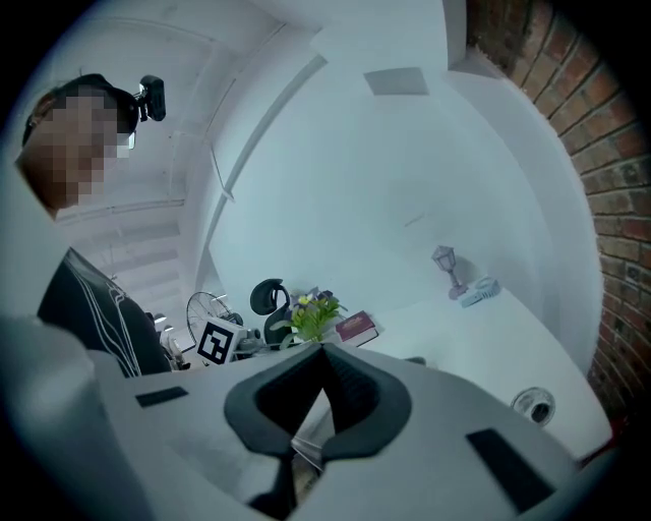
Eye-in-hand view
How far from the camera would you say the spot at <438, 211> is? Approximately 18.3 inches.
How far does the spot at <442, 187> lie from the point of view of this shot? Approximately 17.2 inches.
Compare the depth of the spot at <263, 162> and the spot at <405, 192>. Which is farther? The spot at <263, 162>.
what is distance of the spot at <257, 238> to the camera Approximately 41.3 inches.
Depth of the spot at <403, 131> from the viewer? Approximately 17.9 inches.
